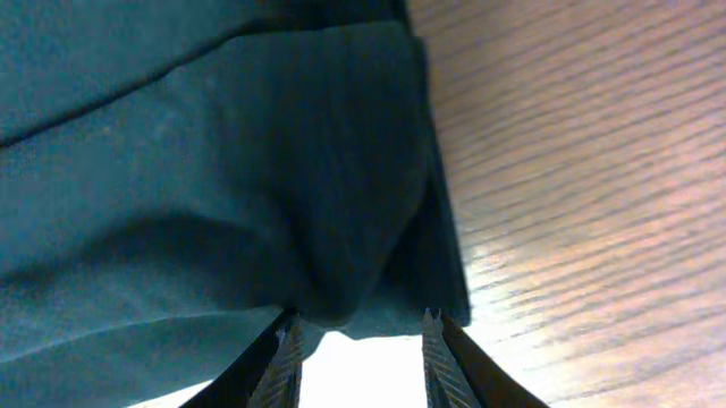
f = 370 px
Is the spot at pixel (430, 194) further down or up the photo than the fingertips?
up
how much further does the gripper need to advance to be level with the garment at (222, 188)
2.8 cm
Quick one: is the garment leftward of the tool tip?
yep
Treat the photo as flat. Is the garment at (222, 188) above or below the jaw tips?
above
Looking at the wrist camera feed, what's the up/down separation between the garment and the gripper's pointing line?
up 3.0 cm
